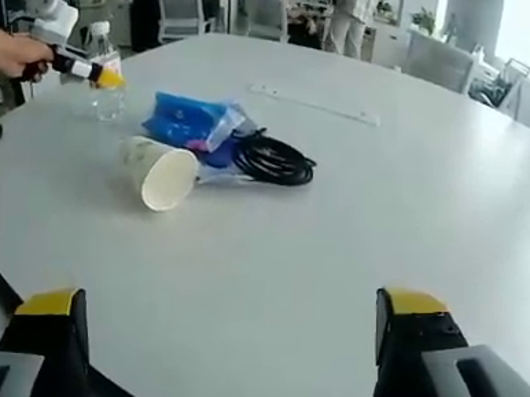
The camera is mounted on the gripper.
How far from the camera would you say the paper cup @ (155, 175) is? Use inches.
11.7 in

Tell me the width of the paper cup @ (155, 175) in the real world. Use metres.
0.082 m

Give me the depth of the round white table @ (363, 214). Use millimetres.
326 mm

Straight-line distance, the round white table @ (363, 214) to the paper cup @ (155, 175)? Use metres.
0.247 m

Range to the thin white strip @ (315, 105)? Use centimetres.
58.5 cm

